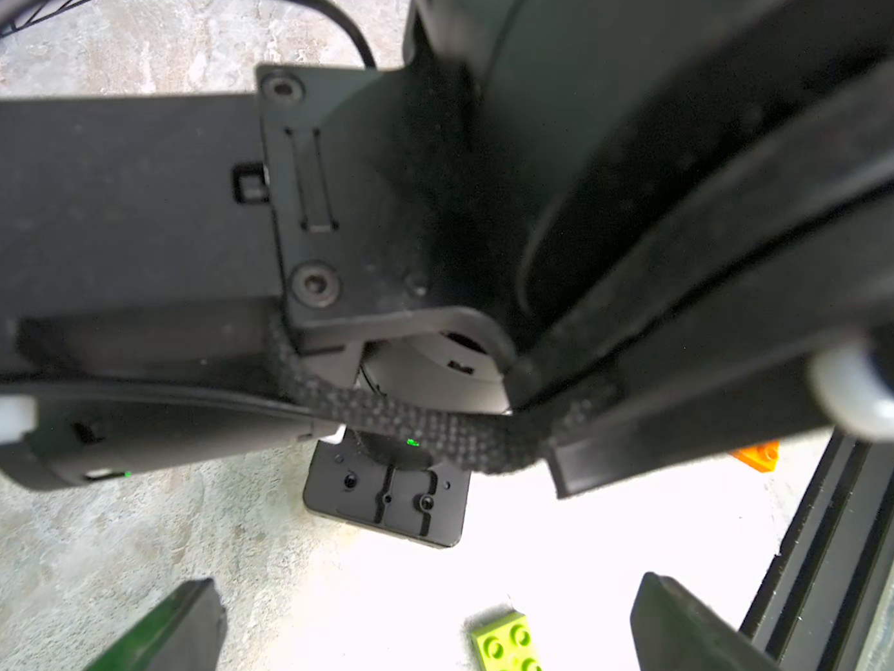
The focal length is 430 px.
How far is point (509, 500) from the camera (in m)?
0.281
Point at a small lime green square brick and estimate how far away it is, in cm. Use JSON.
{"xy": [507, 656], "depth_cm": 24.4}
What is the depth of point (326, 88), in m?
0.079
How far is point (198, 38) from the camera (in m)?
0.398
